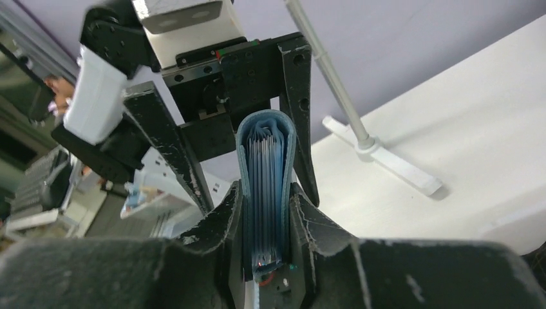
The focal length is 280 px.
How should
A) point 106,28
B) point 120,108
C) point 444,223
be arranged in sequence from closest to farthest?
1. point 106,28
2. point 120,108
3. point 444,223

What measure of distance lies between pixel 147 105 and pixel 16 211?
0.82 metres

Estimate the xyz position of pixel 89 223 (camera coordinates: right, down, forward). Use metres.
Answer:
(-2.714, 1.006, 4.106)

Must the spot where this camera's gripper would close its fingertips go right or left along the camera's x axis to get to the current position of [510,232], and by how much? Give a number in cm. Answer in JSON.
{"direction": "right", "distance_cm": 28.2}

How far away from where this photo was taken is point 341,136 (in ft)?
2.27

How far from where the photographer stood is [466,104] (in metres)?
0.55

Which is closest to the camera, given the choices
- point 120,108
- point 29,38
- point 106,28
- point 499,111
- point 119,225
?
point 106,28

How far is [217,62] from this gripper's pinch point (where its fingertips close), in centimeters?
9.3

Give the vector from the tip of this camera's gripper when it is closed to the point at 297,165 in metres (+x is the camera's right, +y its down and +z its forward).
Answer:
(0.022, -0.009, 0.068)

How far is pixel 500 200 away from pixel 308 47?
404 mm

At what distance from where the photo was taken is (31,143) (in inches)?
169.44

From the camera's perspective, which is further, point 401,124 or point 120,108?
point 401,124

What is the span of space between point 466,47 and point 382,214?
0.47m

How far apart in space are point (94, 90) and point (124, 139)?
13.6 centimetres

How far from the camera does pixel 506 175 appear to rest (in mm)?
419

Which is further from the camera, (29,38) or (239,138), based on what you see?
(29,38)

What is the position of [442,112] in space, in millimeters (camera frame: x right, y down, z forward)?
(350, -87, 568)

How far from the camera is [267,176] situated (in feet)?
0.41

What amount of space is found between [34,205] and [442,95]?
0.93m

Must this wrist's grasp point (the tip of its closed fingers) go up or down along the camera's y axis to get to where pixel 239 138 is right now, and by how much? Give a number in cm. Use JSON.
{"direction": "up", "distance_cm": 2.4}

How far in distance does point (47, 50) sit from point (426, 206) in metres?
0.83

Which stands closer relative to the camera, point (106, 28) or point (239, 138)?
point (239, 138)

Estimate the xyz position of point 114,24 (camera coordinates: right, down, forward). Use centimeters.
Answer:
(-13.8, -11.5, 24.4)

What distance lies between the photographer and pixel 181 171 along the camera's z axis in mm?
194

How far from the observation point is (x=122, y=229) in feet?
10.53

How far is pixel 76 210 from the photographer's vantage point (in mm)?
4110

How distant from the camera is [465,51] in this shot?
2.157 ft
